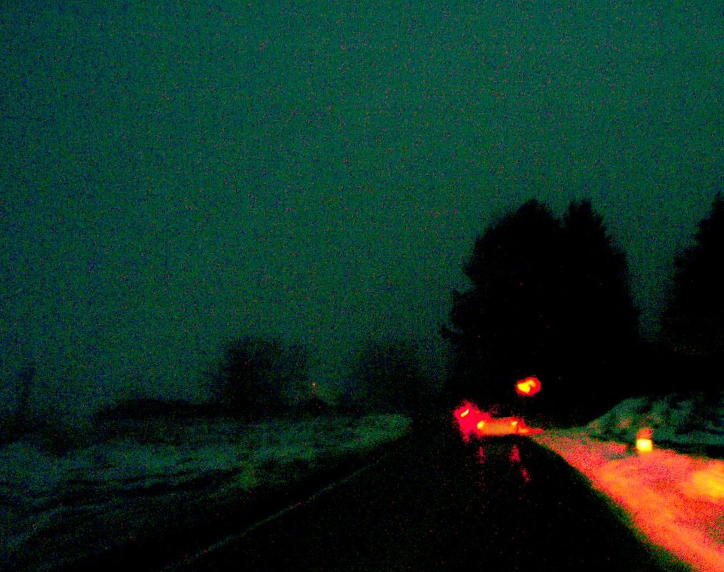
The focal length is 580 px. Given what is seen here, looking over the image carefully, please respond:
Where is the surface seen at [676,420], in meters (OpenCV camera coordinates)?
(10.75, 4.32, 17.64)

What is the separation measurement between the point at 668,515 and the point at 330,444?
15790mm

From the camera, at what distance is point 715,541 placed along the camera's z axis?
436 cm

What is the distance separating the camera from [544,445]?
18019 millimetres

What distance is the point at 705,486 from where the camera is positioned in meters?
6.35

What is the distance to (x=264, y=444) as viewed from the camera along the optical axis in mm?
10161

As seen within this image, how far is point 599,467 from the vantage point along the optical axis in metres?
9.80

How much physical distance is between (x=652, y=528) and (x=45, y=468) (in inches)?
599

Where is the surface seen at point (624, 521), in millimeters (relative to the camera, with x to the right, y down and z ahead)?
(3153, 2761, 6190)

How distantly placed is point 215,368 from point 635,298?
6713mm

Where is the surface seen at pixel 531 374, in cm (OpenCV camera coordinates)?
(920, 454, 3012)

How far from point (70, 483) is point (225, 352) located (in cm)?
497

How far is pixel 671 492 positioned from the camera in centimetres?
626

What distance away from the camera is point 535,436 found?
21.2m

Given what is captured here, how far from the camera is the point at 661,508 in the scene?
231 inches

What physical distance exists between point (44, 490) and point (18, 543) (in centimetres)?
527

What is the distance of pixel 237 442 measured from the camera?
33.5 feet
